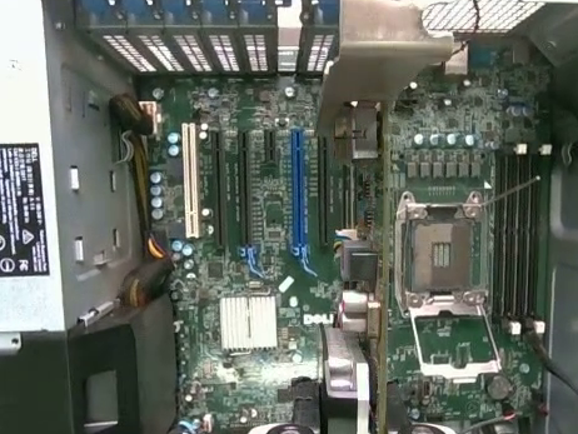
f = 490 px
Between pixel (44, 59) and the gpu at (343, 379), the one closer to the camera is the gpu at (343, 379).
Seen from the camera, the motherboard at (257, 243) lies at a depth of 391mm.
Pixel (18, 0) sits 242mm from the camera.
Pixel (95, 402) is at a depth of 262mm.
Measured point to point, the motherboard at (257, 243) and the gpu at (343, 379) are 270mm apart.
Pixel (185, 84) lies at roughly 387mm from the camera.
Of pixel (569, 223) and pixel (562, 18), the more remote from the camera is pixel (569, 223).
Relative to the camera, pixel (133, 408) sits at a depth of 277mm.
